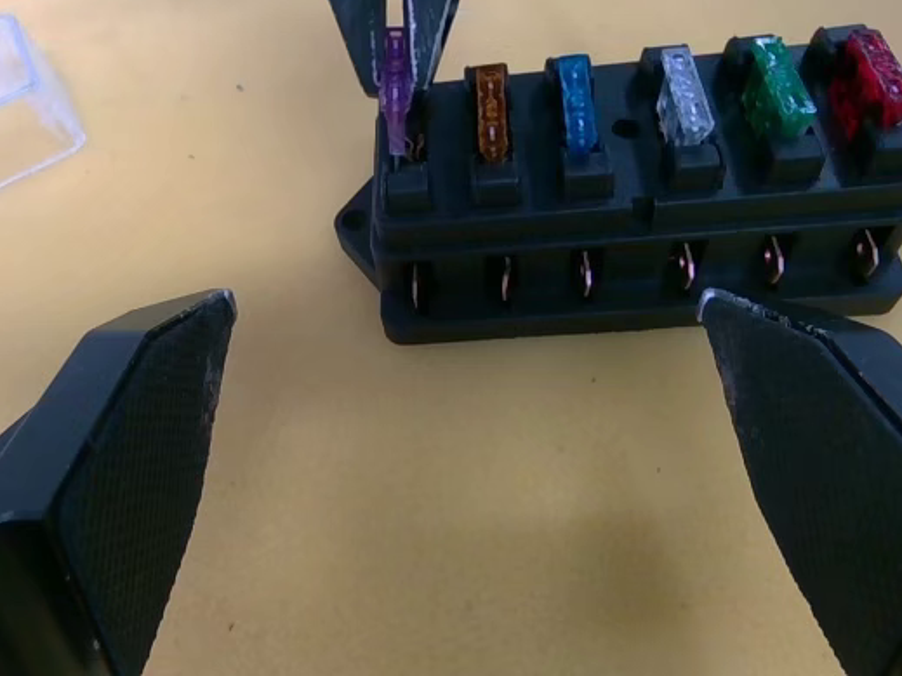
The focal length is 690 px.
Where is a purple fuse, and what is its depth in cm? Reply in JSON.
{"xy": [398, 94], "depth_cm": 10.3}
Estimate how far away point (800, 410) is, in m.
0.077
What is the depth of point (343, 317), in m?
0.134
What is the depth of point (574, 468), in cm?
11.2
